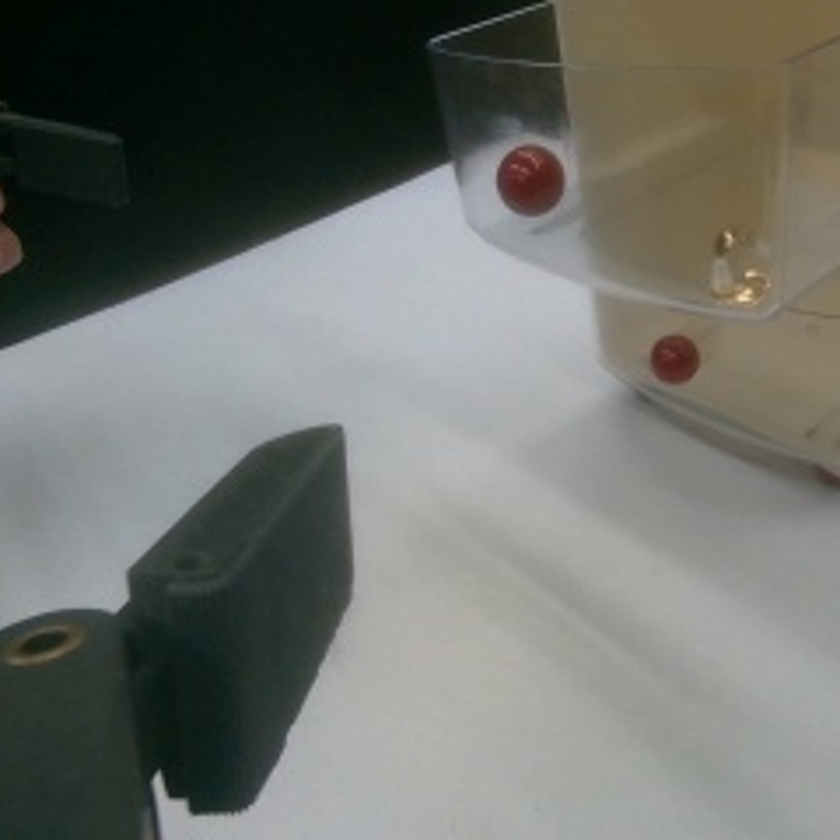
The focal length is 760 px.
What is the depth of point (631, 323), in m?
0.300
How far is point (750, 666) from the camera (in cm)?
22.9
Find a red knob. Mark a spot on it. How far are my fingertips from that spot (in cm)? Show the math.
Where the fingertips would meet: pixel (593, 478), depth ≈ 11.2 cm
Red knob: pixel (530, 176), depth ≈ 18.6 cm
Forward = object depth − fingertip depth = 18.6 − 11.2 = 7.4 cm
Right of the fingertips ≈ -1.0 cm
Down from the fingertips ≈ -6.8 cm
Straight-line distance = √(forward² + right² + down²) = √(7.4² + (-1.0)² + (-6.8)²) = 10.1 cm
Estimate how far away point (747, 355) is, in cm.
25.2
